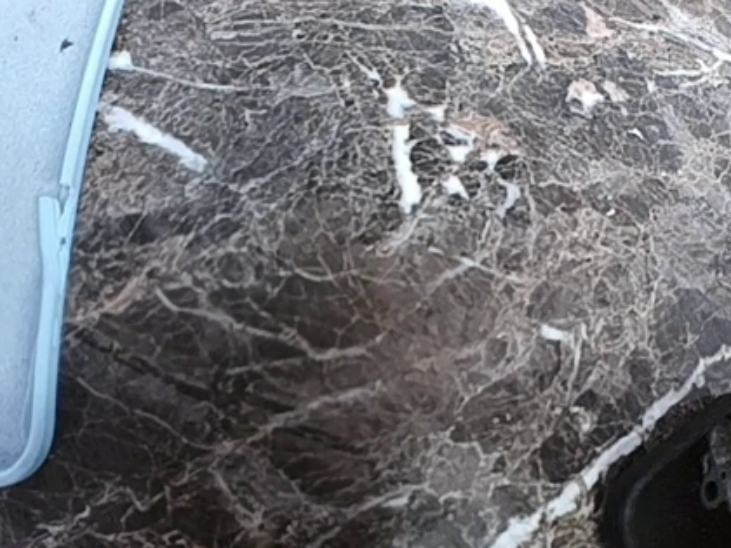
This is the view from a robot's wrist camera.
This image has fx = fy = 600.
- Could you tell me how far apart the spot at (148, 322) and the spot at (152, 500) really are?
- approx. 4.1 cm
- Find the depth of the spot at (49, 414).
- approx. 11.9 cm
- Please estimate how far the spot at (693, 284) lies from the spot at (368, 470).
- approx. 12.3 cm
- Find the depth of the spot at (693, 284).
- approx. 17.7 cm
